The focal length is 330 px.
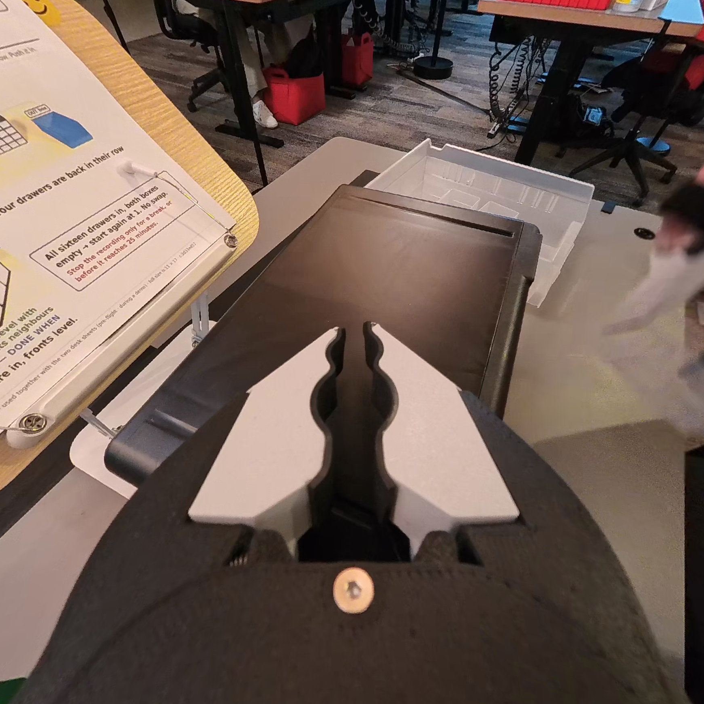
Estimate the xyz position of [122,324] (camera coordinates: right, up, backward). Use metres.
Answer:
(-0.165, 0.019, -0.239)

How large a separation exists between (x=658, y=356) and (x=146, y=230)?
604 mm

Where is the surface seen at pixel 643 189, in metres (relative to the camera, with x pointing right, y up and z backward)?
(1.649, 0.910, -1.852)

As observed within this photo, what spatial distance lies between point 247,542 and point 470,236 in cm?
22.9

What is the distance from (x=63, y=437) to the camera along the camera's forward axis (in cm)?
37.0

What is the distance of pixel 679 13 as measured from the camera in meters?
1.17

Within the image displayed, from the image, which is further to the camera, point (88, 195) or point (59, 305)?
point (88, 195)

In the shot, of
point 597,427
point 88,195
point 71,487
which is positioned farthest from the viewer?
point 597,427

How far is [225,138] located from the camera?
239.7cm

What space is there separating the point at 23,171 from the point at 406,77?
153.76 inches

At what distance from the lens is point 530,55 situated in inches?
107.82

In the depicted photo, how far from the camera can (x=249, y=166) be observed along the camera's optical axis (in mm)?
2145

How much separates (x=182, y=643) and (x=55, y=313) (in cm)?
25.4

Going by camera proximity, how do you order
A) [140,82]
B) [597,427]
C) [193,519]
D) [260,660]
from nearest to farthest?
[260,660]
[193,519]
[140,82]
[597,427]

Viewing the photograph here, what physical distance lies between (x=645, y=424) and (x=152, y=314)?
20.36 inches

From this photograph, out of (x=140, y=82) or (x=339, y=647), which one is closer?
(x=339, y=647)

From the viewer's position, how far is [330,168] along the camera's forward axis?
736 mm

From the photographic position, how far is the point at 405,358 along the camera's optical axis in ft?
0.36

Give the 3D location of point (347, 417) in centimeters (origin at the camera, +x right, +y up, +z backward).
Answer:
(-0.2, -3.1, -15.1)

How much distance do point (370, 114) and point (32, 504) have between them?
309.8cm

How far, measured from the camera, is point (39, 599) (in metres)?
0.28

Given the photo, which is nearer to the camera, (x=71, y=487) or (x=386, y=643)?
(x=386, y=643)

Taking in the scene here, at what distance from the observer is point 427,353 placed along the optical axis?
0.17 meters
